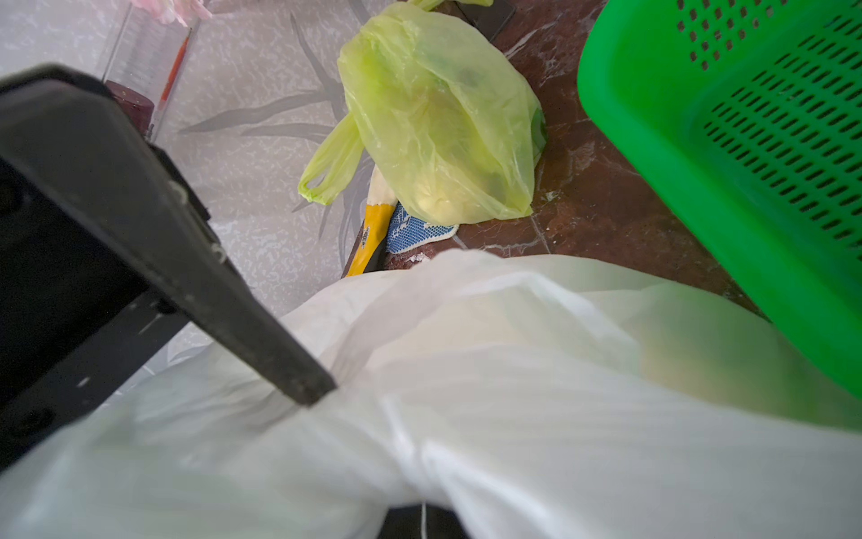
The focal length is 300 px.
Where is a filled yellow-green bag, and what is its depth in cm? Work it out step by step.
Location: (438, 121)
Opposite edges: (345, 97), (545, 137)
Size in pixels = sqrt((545 - 345)^2 + (137 - 97)^2) = 204 px
Physical size ≈ 19.5 cm
Depth = focal length * physical size / size in pixels = 300 * 19.5 / 204 = 28.7 cm
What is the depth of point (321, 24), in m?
0.527
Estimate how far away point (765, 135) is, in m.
0.193
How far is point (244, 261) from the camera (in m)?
0.572
